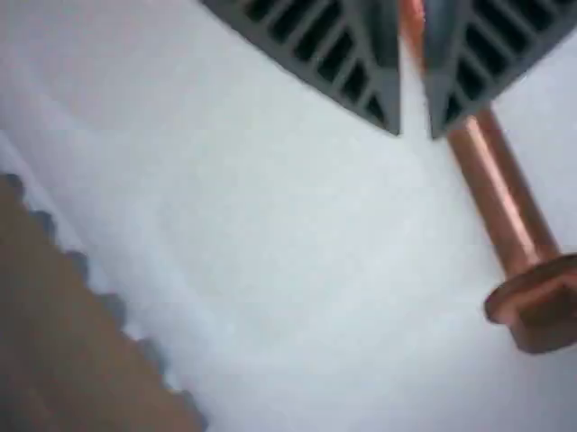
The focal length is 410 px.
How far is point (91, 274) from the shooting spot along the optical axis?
0.516 ft

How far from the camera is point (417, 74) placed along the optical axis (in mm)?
163

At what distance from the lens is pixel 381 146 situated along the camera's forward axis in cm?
16.9

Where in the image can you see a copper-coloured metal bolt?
(500,202)

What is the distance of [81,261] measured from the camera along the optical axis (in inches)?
6.11

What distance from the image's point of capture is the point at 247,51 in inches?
5.73
